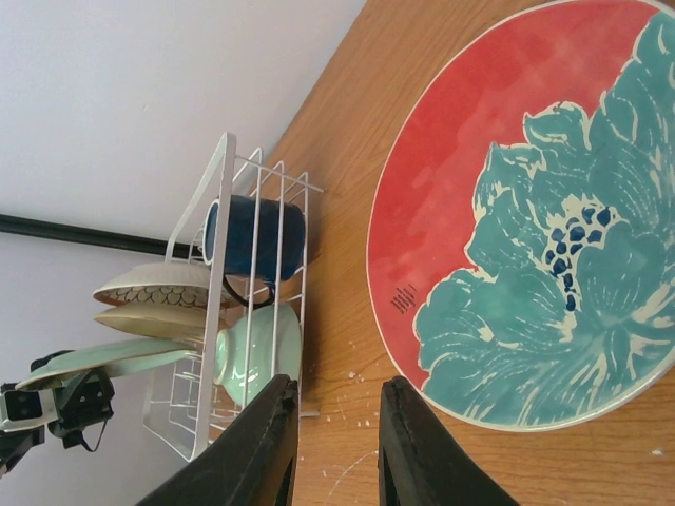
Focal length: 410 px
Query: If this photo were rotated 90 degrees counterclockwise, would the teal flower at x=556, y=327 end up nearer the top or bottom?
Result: top
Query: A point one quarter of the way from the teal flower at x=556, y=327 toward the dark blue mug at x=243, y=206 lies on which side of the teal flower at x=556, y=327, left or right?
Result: left
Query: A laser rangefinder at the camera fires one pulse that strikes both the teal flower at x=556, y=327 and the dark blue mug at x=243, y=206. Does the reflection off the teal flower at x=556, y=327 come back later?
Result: no
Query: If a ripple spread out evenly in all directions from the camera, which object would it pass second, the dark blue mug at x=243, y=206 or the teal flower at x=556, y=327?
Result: the dark blue mug
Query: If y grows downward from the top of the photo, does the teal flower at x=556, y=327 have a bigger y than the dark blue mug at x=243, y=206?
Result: yes
